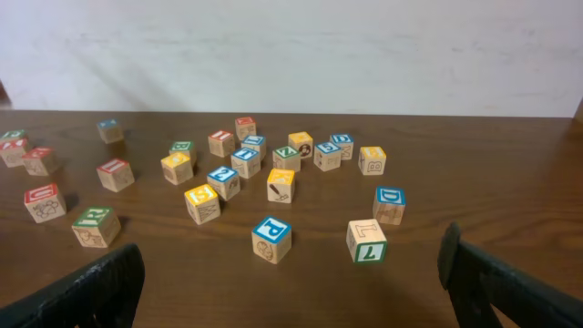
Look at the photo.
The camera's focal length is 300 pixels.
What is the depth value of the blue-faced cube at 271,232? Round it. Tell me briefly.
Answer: In camera coordinates, the blue-faced cube at 271,232 has a depth of 29 cm.
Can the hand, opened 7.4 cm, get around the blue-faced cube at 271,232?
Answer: yes
